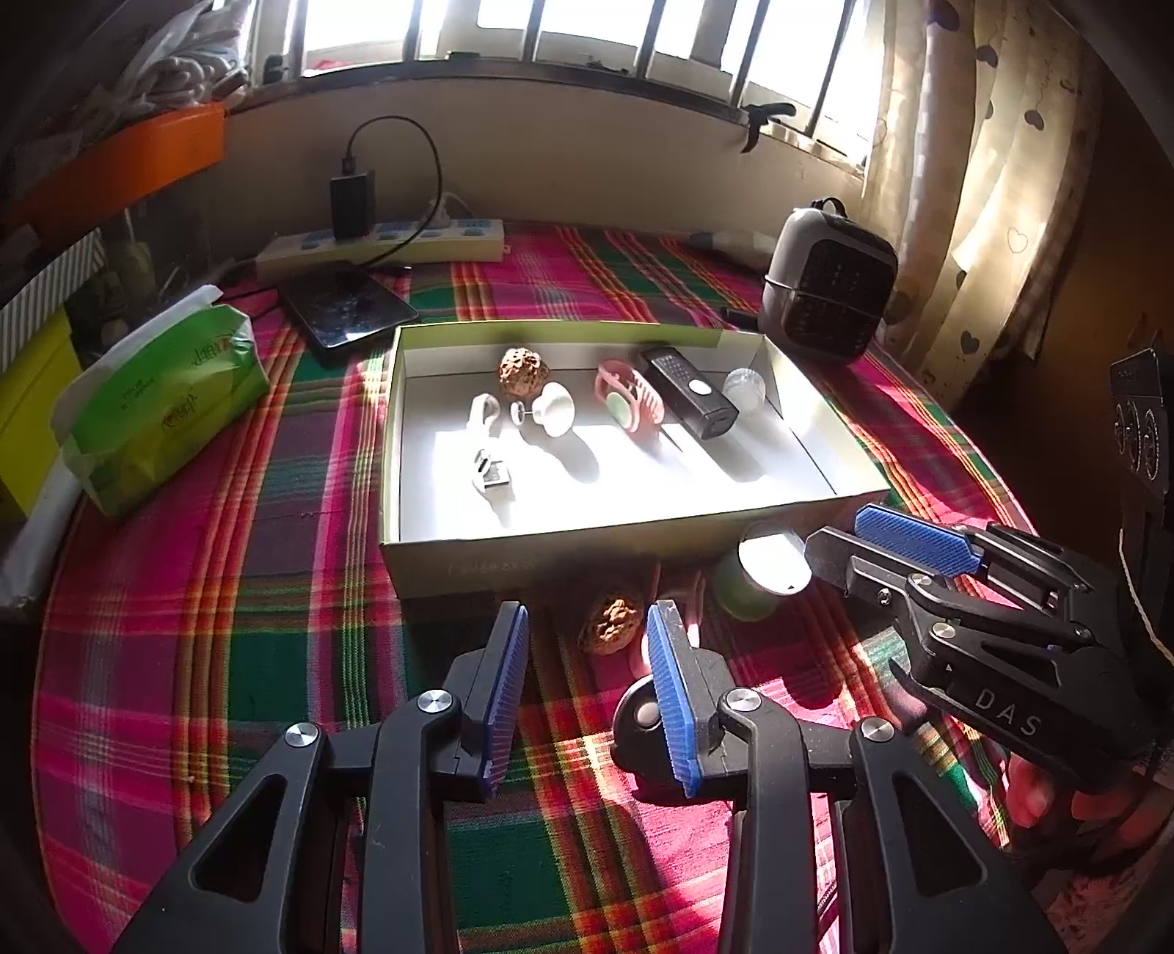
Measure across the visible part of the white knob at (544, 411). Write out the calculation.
Physical size: about 2.2 cm
Edges: (536, 397), (558, 436)
Size in pixels = sqrt((558 - 536)^2 + (436 - 397)^2) = 45 px
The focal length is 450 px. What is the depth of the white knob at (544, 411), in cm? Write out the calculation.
Distance from the camera = focal length * physical size / size in pixels = 450 * 2.2 / 45 = 22.0 cm
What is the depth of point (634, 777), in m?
0.133
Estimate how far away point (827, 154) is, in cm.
47.0
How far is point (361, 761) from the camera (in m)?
0.064
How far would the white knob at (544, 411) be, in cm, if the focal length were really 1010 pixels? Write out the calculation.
Distance from the camera = focal length * physical size / size in pixels = 1010 * 2.2 / 45 = 49.4 cm
